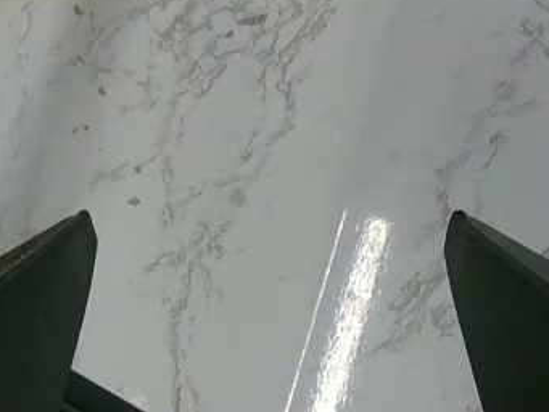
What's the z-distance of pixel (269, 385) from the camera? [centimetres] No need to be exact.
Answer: 43 centimetres
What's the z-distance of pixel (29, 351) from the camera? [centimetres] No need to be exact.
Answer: 11 centimetres
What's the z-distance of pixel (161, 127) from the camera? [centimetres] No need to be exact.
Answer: 49 centimetres
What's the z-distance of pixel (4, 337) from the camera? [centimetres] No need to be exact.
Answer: 10 centimetres
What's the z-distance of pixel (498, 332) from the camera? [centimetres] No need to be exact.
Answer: 12 centimetres
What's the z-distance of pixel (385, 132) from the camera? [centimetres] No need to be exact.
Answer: 41 centimetres
